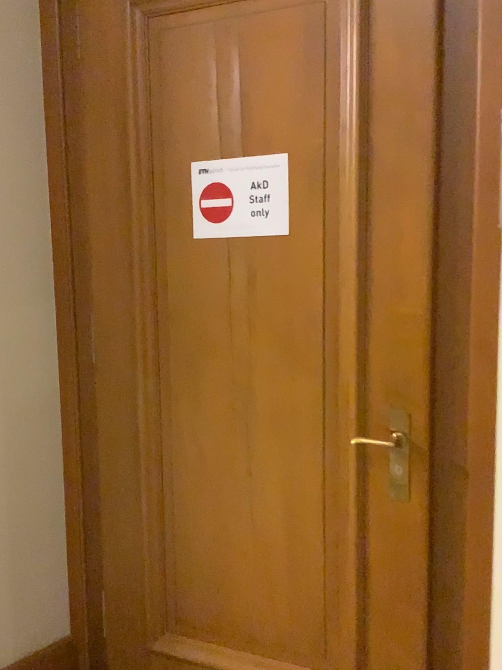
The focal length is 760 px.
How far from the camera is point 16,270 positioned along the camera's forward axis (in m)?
2.34

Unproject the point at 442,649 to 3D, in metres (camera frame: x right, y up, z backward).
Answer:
(0.50, -0.82, -2.00)

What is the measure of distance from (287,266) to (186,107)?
537 millimetres

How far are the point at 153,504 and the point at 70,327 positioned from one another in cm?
62

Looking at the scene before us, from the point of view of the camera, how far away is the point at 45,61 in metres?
2.34

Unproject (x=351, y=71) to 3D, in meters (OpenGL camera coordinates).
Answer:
(0.25, 0.65, -1.91)

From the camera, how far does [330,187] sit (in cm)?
197

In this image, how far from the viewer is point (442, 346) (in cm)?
191

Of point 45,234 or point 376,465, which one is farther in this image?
point 45,234

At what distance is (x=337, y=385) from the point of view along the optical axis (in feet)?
6.58

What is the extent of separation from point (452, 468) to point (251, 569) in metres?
0.67

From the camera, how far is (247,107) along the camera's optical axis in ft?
6.76

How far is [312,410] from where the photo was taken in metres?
2.06

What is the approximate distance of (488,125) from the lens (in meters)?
1.82

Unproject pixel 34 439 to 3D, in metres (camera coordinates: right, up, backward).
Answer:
(-0.69, -0.33, -2.42)

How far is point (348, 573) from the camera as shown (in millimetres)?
2059

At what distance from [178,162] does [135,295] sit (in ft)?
1.34

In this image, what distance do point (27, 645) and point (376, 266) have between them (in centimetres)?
165

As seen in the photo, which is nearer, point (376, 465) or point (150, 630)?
point (376, 465)

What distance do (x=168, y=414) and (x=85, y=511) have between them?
0.52 meters
